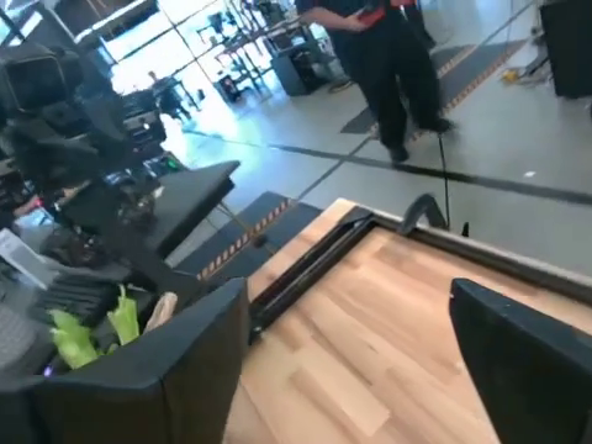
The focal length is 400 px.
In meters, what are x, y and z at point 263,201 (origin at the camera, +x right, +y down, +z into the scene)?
(-0.265, -0.168, 3.345)

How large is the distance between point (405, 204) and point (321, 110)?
247.1cm

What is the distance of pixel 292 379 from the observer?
0.620 m

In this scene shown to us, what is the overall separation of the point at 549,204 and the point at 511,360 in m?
2.028

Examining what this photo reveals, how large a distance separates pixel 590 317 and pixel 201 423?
0.534 m

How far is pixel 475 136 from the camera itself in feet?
8.216

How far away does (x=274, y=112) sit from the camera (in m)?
5.386

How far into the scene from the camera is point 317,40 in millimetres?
5015

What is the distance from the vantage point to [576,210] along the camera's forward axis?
165.3cm

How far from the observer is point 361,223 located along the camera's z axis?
81.6cm

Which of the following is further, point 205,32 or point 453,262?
point 205,32

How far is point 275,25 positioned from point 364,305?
527.5 cm

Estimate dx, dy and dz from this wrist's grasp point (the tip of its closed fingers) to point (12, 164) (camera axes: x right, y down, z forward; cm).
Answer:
(-25.5, -6.8, 24.0)

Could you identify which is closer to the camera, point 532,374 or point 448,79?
point 532,374

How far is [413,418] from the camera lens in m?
0.473

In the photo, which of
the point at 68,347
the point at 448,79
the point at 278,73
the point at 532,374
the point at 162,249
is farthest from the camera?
the point at 278,73

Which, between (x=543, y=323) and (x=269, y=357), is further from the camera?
(x=269, y=357)

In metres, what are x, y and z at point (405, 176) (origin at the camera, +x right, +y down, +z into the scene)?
(0.712, -0.292, 2.566)

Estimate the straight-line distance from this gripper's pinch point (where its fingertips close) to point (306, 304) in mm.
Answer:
647

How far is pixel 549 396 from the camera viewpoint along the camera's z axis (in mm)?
66

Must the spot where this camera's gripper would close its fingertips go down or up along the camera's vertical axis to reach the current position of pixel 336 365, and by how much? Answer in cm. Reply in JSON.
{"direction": "down", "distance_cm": 19.7}

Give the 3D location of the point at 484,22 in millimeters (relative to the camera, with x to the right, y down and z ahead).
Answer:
(1901, -2011, 3922)

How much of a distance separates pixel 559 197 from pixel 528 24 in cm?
244.7

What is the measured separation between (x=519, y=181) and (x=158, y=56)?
4621 millimetres

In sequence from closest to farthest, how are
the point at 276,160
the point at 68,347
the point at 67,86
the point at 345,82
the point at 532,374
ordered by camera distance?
the point at 532,374 → the point at 67,86 → the point at 68,347 → the point at 276,160 → the point at 345,82

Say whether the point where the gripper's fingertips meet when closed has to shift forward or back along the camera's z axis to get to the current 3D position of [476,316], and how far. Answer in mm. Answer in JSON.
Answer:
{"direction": "back", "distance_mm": 19}

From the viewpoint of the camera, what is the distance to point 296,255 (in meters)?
0.877
